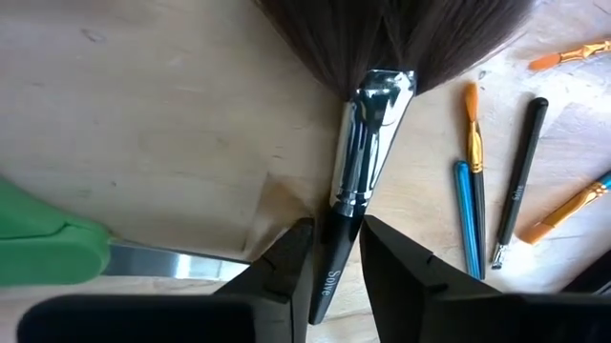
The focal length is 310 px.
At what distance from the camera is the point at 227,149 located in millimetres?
77

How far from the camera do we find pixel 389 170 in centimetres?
10.7

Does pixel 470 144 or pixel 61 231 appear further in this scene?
pixel 470 144

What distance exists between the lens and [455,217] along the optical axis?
0.15m

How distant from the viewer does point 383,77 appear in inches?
2.85

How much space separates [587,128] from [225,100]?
165 millimetres

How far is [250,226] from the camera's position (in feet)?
0.32

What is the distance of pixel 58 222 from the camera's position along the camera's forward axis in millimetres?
67

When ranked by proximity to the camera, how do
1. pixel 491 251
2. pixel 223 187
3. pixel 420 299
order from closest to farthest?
pixel 420 299
pixel 223 187
pixel 491 251

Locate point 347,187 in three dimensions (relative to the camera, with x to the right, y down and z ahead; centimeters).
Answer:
(1.2, 0.4, 9.3)

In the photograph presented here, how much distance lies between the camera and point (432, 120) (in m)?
0.10

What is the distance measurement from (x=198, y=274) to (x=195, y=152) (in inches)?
1.61

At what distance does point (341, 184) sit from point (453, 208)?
0.07 meters

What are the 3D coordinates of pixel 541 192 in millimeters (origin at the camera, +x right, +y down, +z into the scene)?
(128, 10, 167)

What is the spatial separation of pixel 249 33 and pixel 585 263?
1.364 feet

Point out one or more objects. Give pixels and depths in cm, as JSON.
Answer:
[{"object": "black-handled brush", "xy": [355, 191], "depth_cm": 9.3}]

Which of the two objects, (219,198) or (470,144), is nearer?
(219,198)

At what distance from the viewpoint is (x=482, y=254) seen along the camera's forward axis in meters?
0.18
